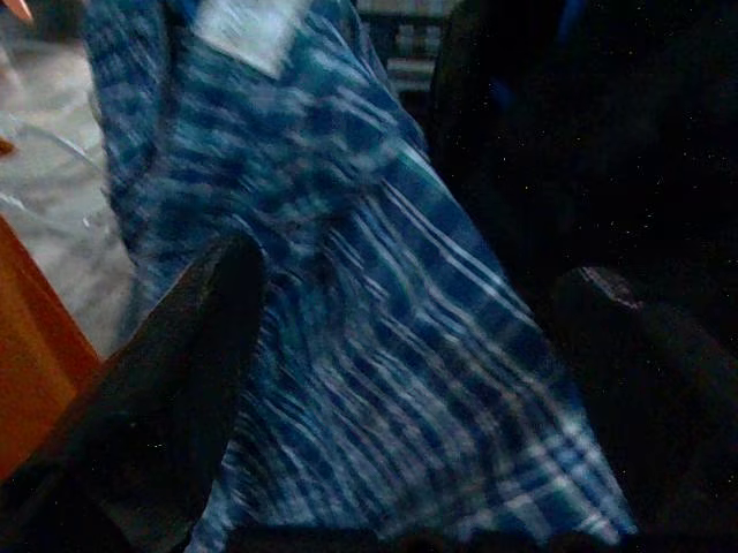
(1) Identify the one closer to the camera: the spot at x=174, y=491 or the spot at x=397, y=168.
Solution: The spot at x=174, y=491.
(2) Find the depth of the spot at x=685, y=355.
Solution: That's 6.7 centimeters.
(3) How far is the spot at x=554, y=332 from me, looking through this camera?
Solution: About 10.8 centimeters from the camera.
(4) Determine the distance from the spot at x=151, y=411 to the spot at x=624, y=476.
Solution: Roughly 7.5 centimeters in a straight line.
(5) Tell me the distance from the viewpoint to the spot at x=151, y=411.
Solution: That's 5.6 centimeters.
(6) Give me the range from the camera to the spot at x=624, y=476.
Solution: The depth is 7.8 centimeters.
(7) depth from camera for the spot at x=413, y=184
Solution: About 13.8 centimeters.
